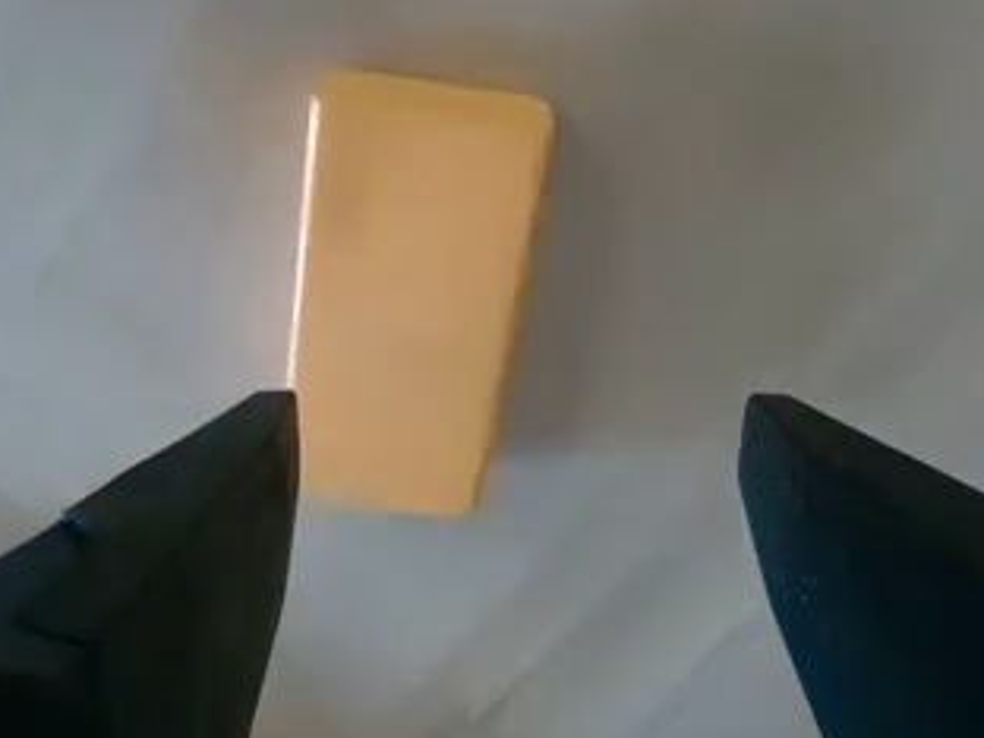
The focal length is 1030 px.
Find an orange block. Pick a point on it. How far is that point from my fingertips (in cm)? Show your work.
Where the fingertips would meet: pixel (541, 447), depth ≈ 11.0 cm
Orange block: pixel (427, 152), depth ≈ 12.5 cm
Ahead = object depth - fingertip depth = 12.5 - 11.0 = 1.5 cm
Right of the fingertips ≈ -1.2 cm
Down from the fingertips ≈ -3.3 cm
Straight-line distance = √(ahead² + right² + down²) = √(1.5² + (-1.2)² + (-3.3)²) = 3.8 cm
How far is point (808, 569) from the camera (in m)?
0.092
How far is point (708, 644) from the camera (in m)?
0.179
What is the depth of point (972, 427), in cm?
15.7
